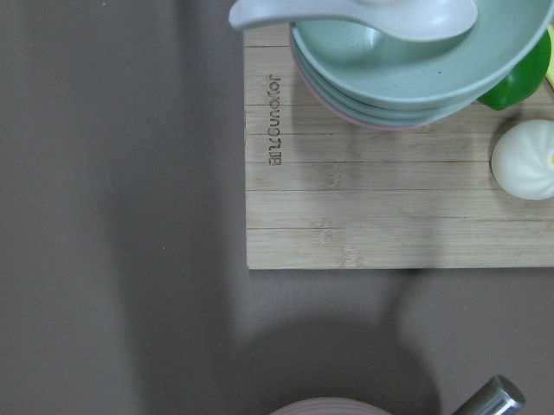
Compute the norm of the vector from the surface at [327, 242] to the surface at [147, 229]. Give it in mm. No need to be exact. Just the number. 151
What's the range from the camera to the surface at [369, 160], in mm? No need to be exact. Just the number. 323
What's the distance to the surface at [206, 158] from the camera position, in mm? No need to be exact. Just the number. 332
